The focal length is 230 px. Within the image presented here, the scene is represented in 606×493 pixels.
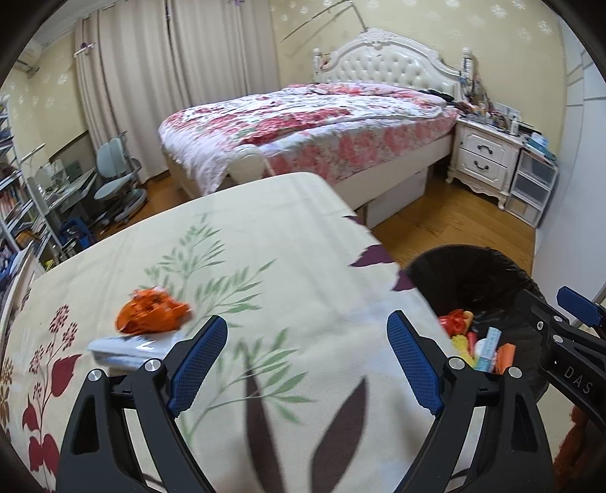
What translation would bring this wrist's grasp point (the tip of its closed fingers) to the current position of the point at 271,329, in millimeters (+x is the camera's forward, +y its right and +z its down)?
(39, -25, 22)

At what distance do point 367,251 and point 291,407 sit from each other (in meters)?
0.157

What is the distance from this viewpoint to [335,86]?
1.503m

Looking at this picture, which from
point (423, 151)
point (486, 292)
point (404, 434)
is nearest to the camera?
point (404, 434)

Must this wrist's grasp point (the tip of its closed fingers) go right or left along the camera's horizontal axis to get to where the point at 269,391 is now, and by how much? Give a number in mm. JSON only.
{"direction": "left", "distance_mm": 23}

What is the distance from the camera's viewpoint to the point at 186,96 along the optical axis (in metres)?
1.957

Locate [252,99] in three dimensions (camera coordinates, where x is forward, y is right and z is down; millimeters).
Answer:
(1736, -470, -1415)

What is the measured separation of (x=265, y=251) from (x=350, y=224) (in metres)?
0.099

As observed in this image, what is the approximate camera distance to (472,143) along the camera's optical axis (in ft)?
3.933

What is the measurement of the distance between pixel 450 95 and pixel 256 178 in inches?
77.13

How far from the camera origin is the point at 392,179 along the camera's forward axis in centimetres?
103.2

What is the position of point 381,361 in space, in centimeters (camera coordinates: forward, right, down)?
(14.5, 5.4, 7.4)

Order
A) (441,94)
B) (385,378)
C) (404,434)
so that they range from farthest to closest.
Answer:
(441,94)
(385,378)
(404,434)

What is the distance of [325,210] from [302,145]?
1.398 feet

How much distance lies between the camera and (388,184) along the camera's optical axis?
103.6cm

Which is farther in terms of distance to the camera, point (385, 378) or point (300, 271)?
point (300, 271)

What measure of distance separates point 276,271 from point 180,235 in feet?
0.510

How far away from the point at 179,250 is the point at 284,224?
0.430 ft

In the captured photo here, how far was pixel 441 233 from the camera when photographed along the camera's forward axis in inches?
45.14

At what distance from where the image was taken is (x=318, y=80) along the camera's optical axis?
2.288 meters

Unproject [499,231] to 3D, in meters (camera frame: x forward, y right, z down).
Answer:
(1.106, 1.255, -0.151)

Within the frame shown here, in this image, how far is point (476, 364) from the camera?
231 mm

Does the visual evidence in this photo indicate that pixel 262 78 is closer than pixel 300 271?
No

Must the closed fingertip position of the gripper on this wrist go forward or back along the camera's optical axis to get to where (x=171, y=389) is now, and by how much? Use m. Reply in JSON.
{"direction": "back", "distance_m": 0.070}

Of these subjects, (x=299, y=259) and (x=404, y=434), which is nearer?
(x=404, y=434)

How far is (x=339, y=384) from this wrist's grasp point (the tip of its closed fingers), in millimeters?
56

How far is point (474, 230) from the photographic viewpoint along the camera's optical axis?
113.5 cm
